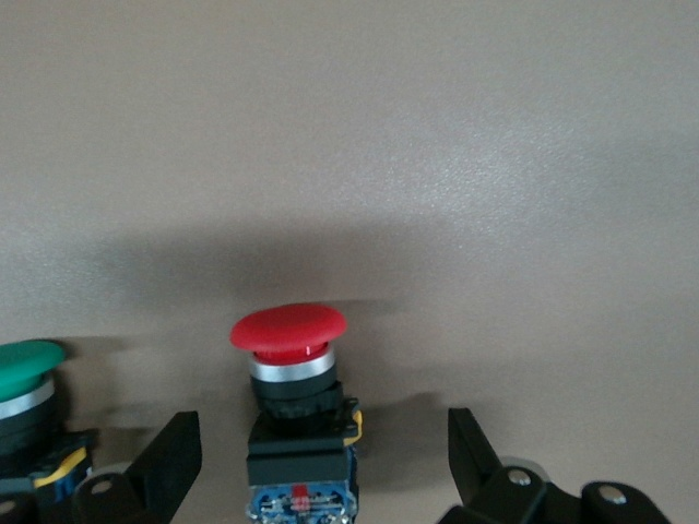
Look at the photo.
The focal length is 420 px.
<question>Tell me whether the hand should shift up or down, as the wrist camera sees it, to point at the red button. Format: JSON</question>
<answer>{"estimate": "up"}</answer>
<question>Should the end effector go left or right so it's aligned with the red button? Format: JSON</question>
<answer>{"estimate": "left"}</answer>
